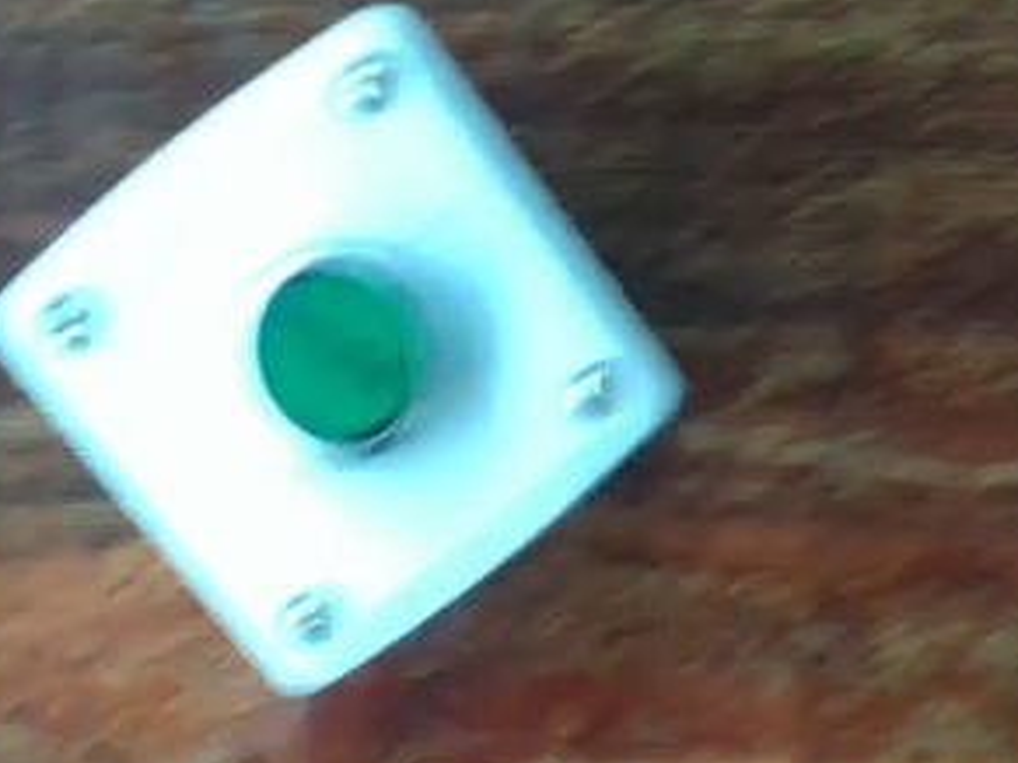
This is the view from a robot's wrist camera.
Would the green button turn out narrow enough for fingers spreading to 0.92 cm?
A: No
B: Yes
Answer:
A
right or left: to end up in the horizontal centre of the frame, which way does the green button move?
A: left
B: right
Answer:
B
